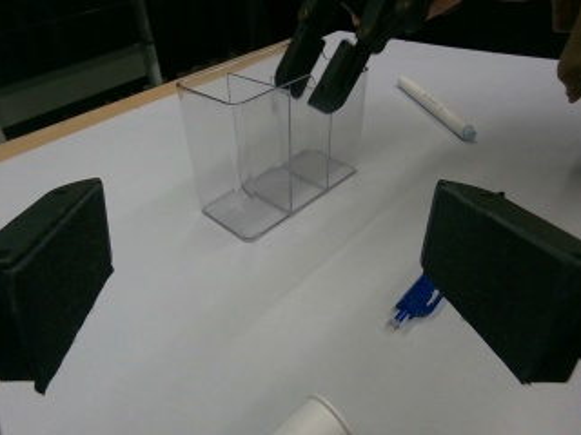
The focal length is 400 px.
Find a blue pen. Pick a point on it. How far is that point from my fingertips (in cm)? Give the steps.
Where the fingertips would meet: pixel (255, 200), depth: about 10.8 cm
Blue pen: pixel (418, 299), depth: about 21.4 cm
Ahead = object depth - fingertip depth = 21.4 - 10.8 = 10.6 cm
Right of the fingertips: about 9.4 cm
Down from the fingertips: about 4.9 cm
Distance = sqrt(ahead^2 + right^2 + down^2) = sqrt(10.6^2 + 9.4^2 + 4.9^2) = 15.0 cm
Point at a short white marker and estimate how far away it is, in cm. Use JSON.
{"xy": [311, 417], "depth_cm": 15.5}
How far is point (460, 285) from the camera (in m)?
0.090
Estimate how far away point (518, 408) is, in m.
0.173
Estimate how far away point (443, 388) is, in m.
0.184
